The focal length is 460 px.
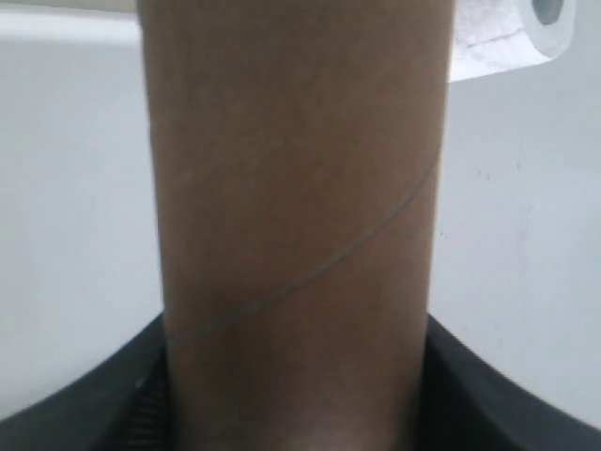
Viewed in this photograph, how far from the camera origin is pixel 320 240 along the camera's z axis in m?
0.069

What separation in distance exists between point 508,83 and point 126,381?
1.442ft

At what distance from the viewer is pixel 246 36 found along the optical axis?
62 millimetres

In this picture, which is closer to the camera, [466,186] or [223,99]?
[223,99]

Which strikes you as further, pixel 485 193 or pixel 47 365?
pixel 485 193

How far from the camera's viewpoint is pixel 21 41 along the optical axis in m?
0.286

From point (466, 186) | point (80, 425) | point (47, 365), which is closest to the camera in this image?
point (80, 425)

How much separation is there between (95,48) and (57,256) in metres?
0.141

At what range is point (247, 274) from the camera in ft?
0.229

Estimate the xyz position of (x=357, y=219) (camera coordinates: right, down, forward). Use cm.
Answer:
(0.9, 0.2, 6.9)

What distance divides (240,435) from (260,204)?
40 millimetres

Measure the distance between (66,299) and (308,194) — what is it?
0.955 ft

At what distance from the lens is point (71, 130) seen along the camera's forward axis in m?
0.307

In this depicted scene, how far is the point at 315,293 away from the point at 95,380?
40mm

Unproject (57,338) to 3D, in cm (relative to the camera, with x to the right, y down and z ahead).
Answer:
(-15.6, 8.6, 30.3)

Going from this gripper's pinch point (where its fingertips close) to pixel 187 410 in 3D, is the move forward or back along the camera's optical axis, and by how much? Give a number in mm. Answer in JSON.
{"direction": "back", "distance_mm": 36}

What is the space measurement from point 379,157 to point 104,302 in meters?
0.302

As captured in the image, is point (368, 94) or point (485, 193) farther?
point (485, 193)

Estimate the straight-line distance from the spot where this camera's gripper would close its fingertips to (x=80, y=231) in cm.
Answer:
24.0

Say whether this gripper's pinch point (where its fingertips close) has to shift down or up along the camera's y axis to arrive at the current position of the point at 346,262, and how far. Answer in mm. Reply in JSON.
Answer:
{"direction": "up", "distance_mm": 23}

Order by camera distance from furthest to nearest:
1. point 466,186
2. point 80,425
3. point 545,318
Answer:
1. point 466,186
2. point 545,318
3. point 80,425

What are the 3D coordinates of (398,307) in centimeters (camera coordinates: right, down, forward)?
(1.7, 1.7, 7.8)

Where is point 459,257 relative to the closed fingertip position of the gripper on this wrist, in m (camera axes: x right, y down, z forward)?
(0.169, 0.022, 0.366)

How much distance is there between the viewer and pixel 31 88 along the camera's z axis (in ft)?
0.955

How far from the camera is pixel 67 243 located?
1.004ft

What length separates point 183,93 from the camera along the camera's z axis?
0.066 meters

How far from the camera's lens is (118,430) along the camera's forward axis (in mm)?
64
